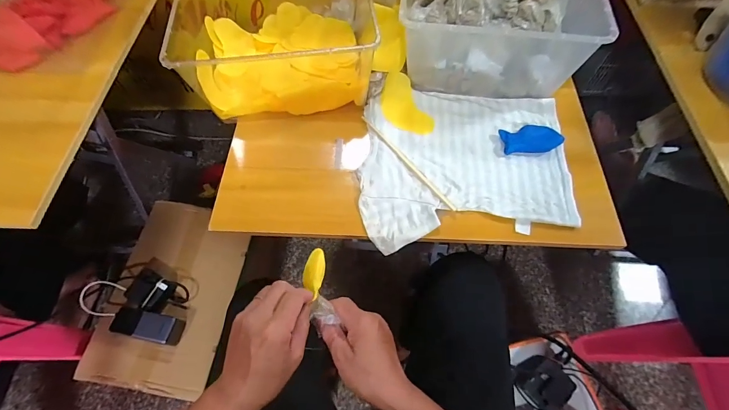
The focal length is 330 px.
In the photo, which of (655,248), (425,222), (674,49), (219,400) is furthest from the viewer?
(655,248)

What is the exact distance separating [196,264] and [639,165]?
1110 mm

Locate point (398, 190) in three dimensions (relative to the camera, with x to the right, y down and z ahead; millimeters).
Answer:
(52, -23, 506)

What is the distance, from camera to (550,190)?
503 millimetres

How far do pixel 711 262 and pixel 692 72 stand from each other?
1.167ft

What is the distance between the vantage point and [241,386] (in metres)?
0.297

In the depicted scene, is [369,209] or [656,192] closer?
[369,209]

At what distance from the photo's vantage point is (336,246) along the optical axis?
1.011 metres

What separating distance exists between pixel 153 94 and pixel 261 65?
0.911 metres

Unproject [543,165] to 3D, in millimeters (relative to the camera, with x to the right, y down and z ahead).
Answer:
(286, -63, 526)

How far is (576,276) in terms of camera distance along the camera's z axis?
93.2 centimetres

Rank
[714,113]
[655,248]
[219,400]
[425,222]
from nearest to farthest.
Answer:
[219,400]
[425,222]
[714,113]
[655,248]

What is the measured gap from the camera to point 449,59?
1.748 feet

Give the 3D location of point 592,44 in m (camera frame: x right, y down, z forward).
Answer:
(0.329, -0.232, 0.477)

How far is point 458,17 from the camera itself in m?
0.593

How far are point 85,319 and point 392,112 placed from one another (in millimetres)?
981

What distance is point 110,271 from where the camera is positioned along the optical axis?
0.984 metres

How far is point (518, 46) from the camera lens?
20.03 inches

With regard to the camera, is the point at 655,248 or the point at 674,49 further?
the point at 655,248

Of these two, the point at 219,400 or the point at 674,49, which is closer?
the point at 219,400

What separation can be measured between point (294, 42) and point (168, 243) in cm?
58.6

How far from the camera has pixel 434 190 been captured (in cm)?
50.2

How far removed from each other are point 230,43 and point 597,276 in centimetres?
108.7
